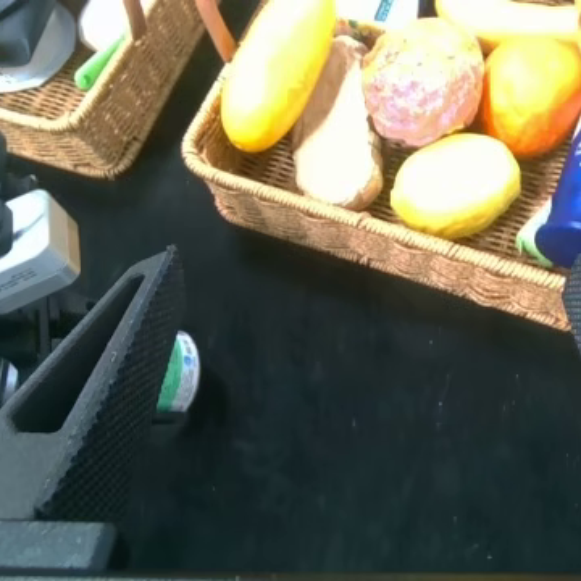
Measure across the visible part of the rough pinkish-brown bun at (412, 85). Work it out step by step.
Physical size ≈ 7.3 cm
Edges: (367, 102), (482, 60)
Size in pixels = √((482 − 367)² + (102 − 60)²) = 122 px
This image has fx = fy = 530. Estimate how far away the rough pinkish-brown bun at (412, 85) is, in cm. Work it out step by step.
Depth = focal length × physical size ÷ size in pixels = 530 × 7.3 ÷ 122 = 31.7 cm
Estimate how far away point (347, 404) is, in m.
0.34
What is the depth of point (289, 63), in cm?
32.7
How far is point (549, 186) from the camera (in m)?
0.37
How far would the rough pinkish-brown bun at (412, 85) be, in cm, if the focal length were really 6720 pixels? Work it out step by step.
Depth = focal length × physical size ÷ size in pixels = 6720 × 7.3 ÷ 122 = 402.1 cm
